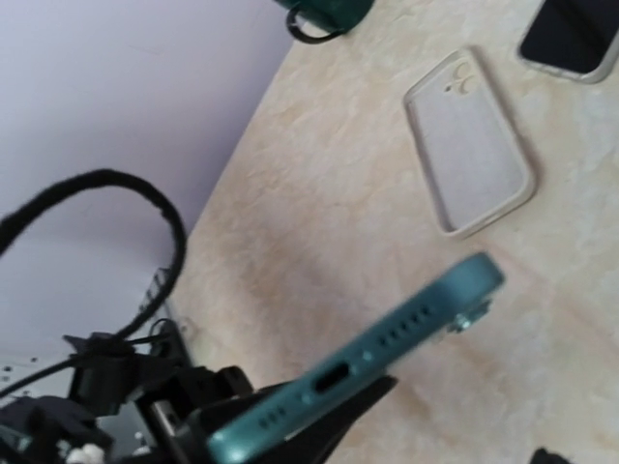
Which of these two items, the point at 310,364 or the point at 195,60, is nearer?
the point at 310,364

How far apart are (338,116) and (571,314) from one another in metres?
0.311

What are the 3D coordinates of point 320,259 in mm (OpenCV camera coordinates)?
(14, 25, 445)

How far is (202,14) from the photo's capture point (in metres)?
0.603

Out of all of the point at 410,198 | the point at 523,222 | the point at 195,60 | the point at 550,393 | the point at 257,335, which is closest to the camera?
the point at 550,393

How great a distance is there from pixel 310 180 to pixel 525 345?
0.283 metres

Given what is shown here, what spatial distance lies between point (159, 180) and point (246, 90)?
0.177 m

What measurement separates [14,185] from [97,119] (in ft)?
0.468

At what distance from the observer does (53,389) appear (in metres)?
0.448

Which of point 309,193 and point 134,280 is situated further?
point 134,280

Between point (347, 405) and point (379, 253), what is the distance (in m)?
0.208

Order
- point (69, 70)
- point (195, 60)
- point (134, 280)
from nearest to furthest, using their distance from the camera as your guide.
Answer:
point (69, 70), point (195, 60), point (134, 280)

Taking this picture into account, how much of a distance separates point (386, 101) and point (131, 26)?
1.145 feet

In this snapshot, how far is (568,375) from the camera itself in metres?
0.245

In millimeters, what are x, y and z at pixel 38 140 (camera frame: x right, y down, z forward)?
(-343, -118, 584)

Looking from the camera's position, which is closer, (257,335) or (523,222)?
(523,222)

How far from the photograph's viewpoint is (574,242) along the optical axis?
0.874 feet

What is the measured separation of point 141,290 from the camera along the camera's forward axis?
764 millimetres

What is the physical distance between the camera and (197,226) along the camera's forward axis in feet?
2.218

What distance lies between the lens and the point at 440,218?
1.136 feet

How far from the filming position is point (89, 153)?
0.621 m

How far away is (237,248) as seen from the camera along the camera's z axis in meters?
0.570

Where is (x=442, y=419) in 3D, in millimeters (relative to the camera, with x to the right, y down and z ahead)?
(88, 119, 298)
